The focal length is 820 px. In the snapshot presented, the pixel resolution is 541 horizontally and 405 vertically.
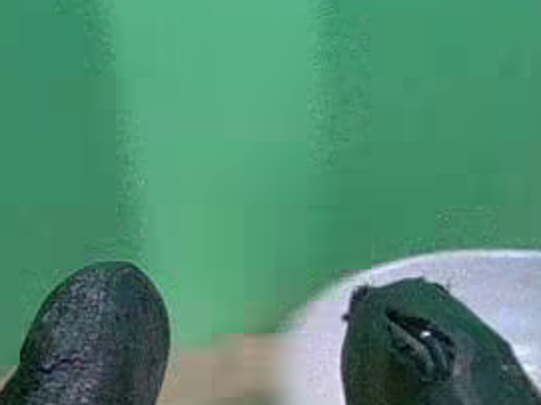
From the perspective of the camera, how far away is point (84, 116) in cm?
31.5

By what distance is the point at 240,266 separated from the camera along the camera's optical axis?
35.4cm

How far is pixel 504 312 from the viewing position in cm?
30.5

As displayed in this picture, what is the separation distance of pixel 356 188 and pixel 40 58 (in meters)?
0.139

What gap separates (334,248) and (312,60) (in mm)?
84

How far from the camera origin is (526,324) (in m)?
0.303

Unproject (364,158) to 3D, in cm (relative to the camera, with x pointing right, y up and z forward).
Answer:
(3.9, 1.8, 34.5)

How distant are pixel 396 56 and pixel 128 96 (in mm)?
106

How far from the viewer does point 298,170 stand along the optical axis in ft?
1.122

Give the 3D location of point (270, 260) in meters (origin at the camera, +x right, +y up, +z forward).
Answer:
(0.000, -0.025, 0.356)

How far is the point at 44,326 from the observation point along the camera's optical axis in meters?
0.081

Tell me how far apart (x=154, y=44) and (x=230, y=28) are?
2.9cm

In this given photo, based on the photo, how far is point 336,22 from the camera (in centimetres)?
32.1

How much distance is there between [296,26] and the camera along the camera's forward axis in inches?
12.53

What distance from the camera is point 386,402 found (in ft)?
0.279

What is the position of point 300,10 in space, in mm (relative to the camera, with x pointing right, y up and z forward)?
(11, 72, 316)
